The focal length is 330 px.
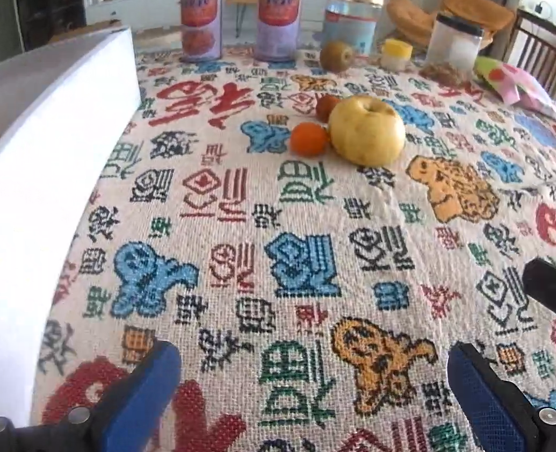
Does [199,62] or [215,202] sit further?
[199,62]

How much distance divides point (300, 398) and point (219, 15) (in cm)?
48.8

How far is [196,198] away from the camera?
24.8cm

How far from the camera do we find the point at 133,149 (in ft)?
0.964

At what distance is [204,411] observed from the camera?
14.5cm

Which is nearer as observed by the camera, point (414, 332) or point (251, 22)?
point (414, 332)

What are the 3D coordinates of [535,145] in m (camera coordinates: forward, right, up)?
(0.357, 0.359, 0.124)

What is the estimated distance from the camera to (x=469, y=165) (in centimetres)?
30.1

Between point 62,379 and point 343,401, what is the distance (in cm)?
16.1

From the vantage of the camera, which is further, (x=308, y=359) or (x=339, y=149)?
(x=339, y=149)

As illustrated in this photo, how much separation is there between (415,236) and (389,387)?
0.383 feet

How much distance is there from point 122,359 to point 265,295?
0.093m

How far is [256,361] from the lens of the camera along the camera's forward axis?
0.166 m

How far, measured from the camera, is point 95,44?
0.913ft

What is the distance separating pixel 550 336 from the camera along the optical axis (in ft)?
0.553

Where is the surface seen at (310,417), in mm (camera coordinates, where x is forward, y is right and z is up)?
(145, 14, -95)

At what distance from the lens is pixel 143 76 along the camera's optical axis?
0.422 m
